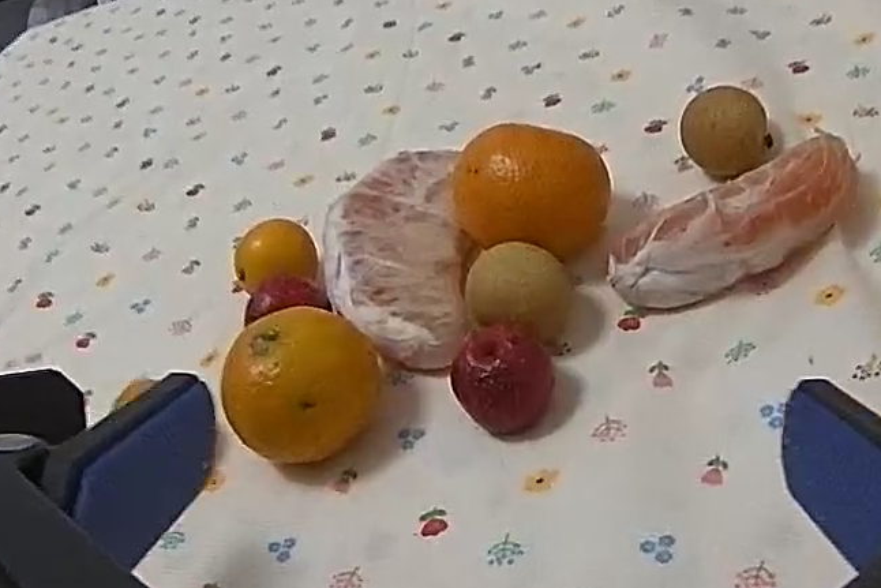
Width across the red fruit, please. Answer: About 2.5 centimeters.
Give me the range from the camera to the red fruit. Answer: I'd say 23.3 centimeters.
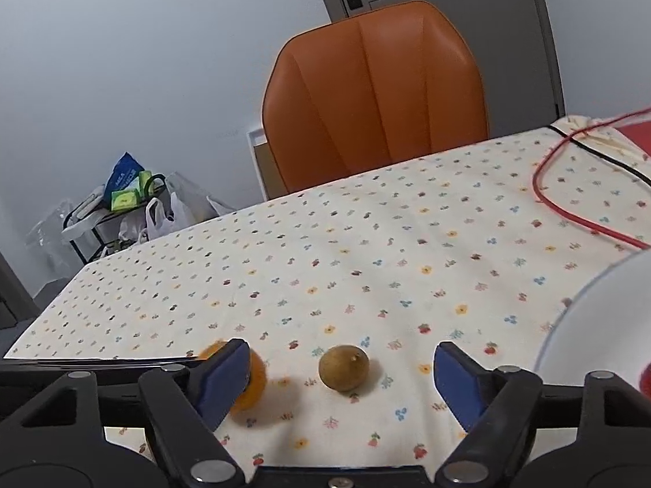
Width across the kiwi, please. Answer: About 2.9 centimeters.
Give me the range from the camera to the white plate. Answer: I'd say 17.6 centimeters.
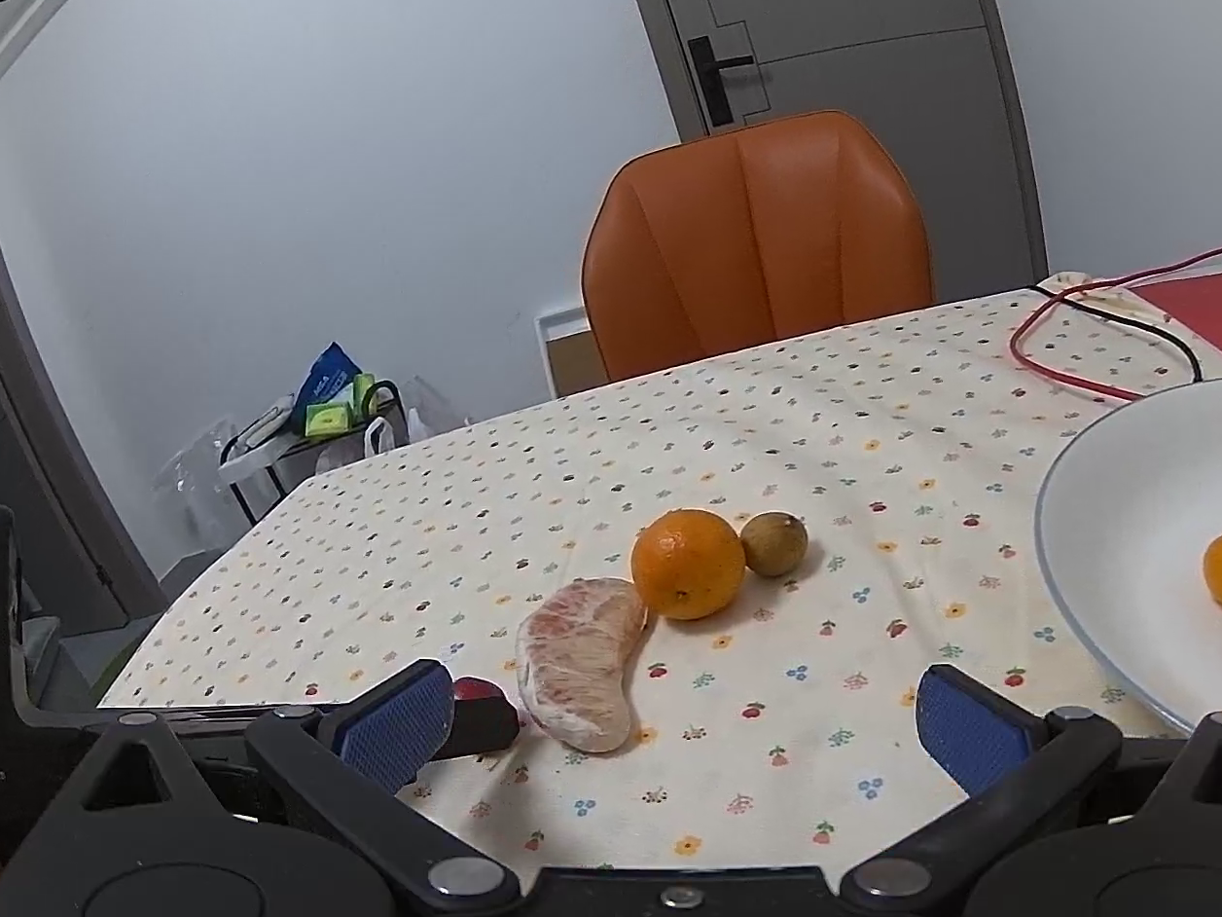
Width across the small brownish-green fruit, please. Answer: About 2.6 centimeters.
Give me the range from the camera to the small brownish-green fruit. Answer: I'd say 28.3 centimeters.
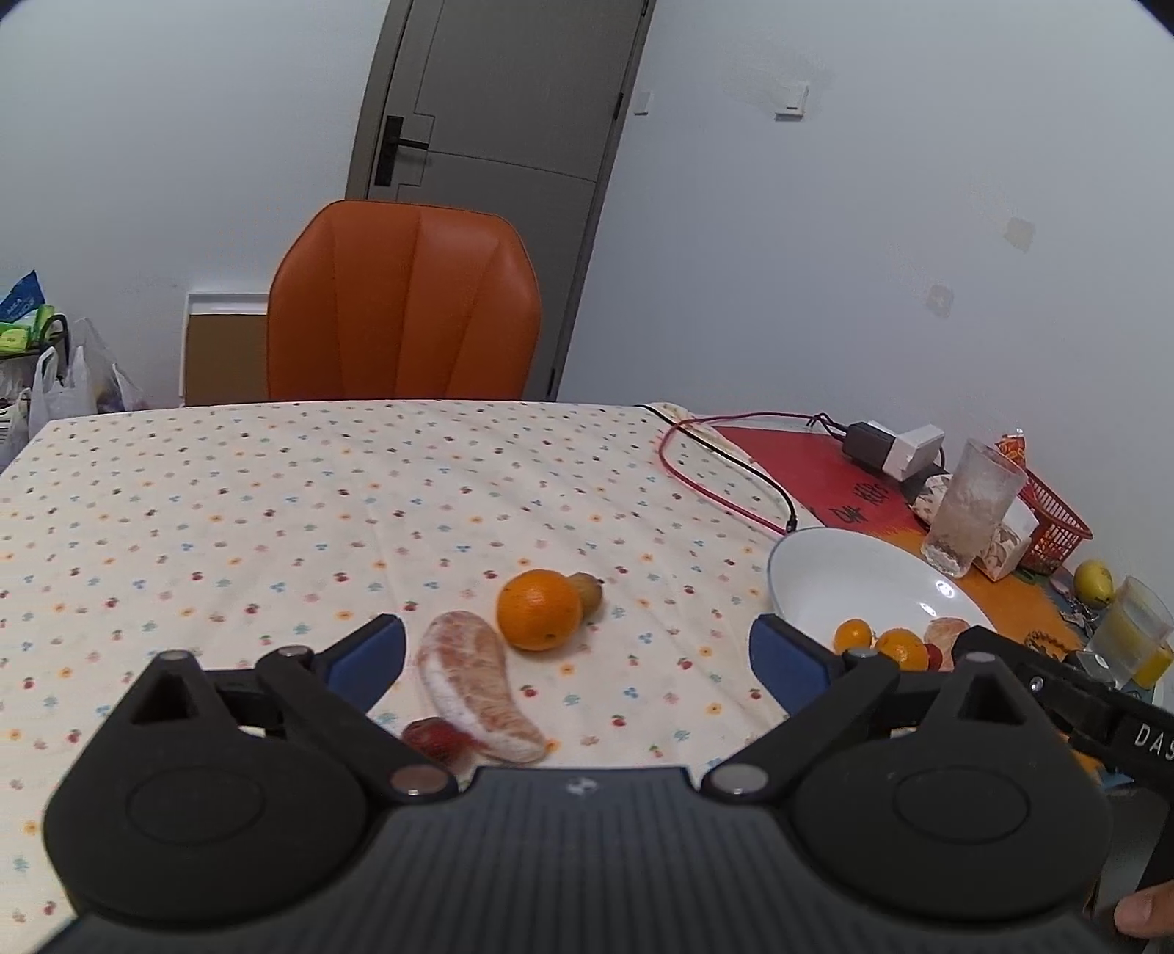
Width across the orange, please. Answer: About 4.3 centimeters.
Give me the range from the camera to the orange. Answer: I'd say 26.2 centimeters.
